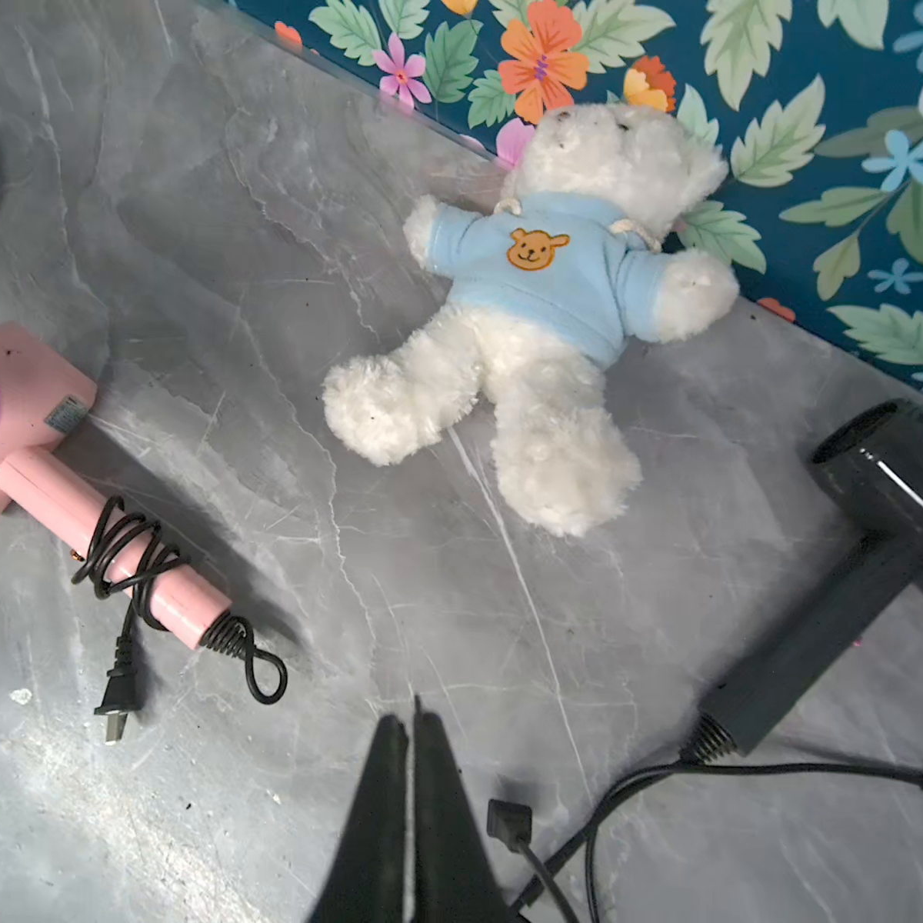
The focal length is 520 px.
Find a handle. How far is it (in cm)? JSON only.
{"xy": [778, 671], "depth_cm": 31.9}
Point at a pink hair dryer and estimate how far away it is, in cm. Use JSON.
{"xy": [44, 392], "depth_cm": 33.5}
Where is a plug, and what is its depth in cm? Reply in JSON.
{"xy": [121, 690], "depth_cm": 32.5}
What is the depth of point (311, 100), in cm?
47.5
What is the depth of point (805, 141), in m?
0.330
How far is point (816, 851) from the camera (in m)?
0.319
